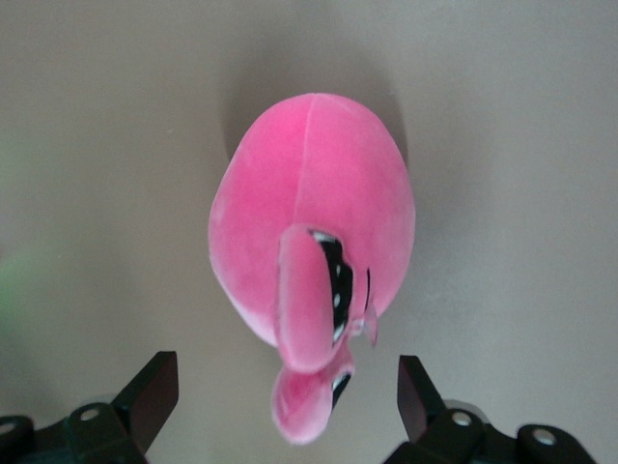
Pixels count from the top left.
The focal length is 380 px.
### How far left/right, up/down and in/out from the fingertips is the toy at x=329, y=246?
[1] right by 0.019 metres; up by 0.056 metres; forward by 0.016 metres
[2] right by 0.019 metres; down by 0.056 metres; forward by 0.016 metres
[1] right by 0.019 metres; up by 0.056 metres; forward by 0.016 metres

